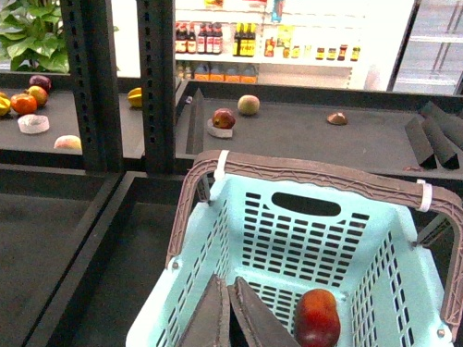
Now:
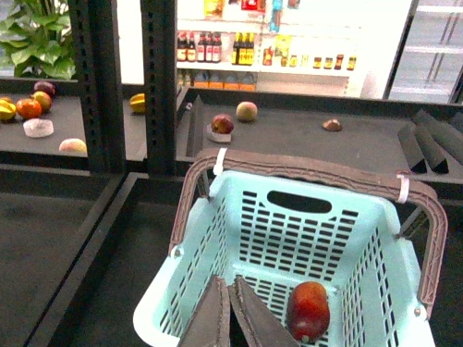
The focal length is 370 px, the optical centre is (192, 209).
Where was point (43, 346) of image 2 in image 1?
out of view
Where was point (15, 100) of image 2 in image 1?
[9, 95]
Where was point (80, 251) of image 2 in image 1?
[75, 256]
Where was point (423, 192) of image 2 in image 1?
[448, 200]
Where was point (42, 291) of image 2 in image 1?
[34, 301]
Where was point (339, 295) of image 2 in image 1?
[348, 302]
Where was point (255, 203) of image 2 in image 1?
[259, 205]
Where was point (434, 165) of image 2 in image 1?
[444, 160]
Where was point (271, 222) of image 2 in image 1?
[275, 225]
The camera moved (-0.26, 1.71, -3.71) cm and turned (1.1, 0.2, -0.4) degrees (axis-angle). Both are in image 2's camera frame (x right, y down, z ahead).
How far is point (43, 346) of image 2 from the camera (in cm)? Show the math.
Same point in image 1: out of view, so can't triangulate
Depth by eye ~ 49.0 cm
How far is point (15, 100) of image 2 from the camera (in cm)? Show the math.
Same point in image 1: (9, 95)
Lens distortion: small
Without the rotation = (9, 95) rotated by (-1.1, -0.2, 0.4) degrees = (9, 101)
Disparity in x = 9 - 15 = -6 px, too small to triangulate
Depth by eye ~ 160.1 cm
